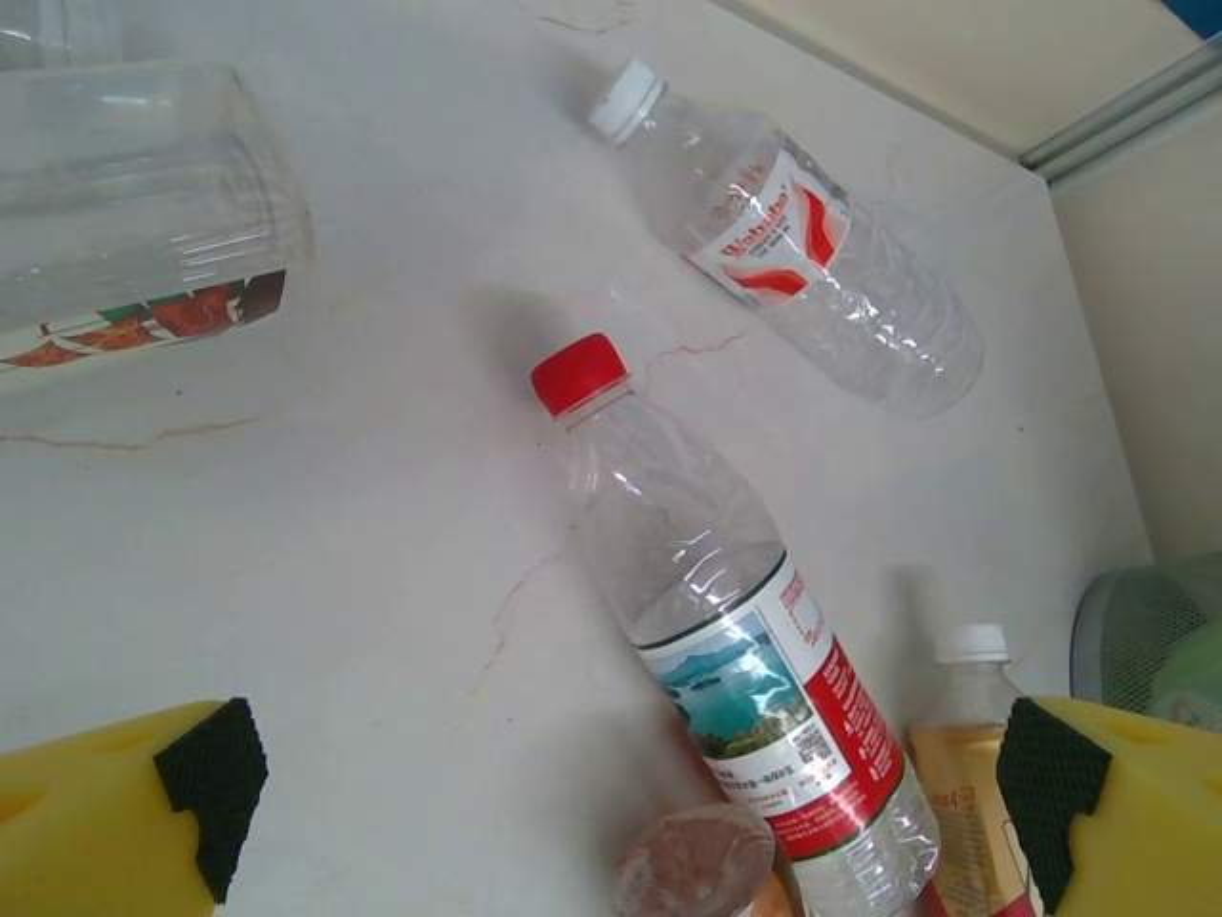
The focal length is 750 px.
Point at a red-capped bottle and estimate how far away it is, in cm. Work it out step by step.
Location: (707, 612)
Edge pixels: (655, 679), (807, 592)
Span in pixels = √((807 - 655)² + (679 - 592)²) = 175 px
Physical span ≈ 6.0 cm
Distance = focal length · physical span / span in pixels = 750 · 6.0 / 175 = 25.7 cm
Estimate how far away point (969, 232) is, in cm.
54.1
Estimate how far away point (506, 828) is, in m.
0.24
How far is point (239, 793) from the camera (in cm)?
9.1
